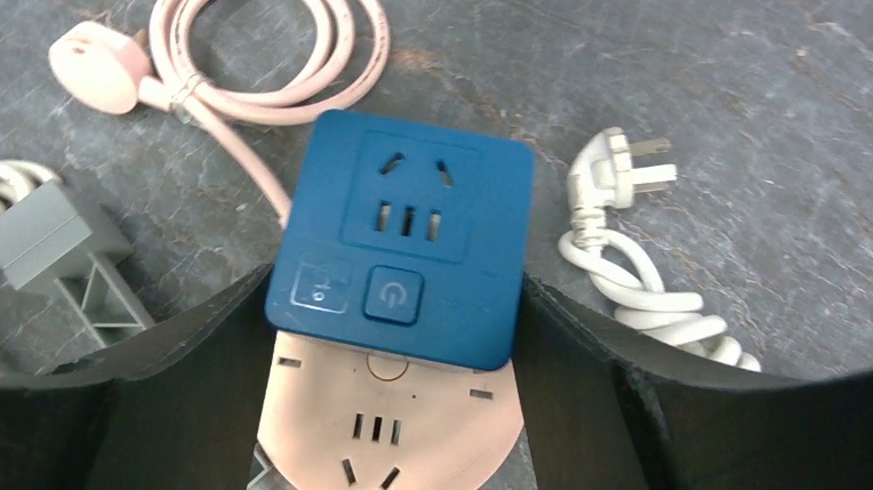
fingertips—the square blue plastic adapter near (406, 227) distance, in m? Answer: I'd put it at 0.031 m.
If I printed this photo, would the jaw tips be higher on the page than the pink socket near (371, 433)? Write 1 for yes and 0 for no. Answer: 1.
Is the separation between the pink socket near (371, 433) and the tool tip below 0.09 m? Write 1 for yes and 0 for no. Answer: 1
